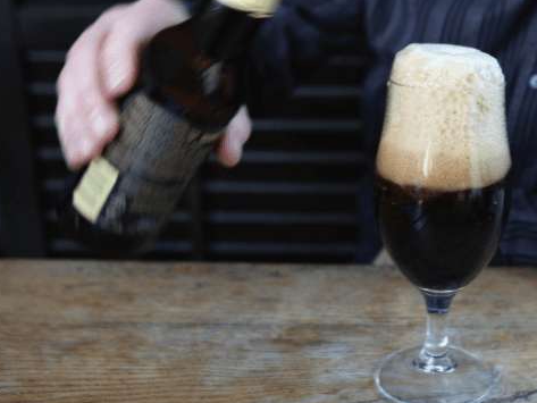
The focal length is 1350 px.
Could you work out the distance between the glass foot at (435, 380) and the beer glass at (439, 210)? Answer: I'd say 10.6 centimeters.
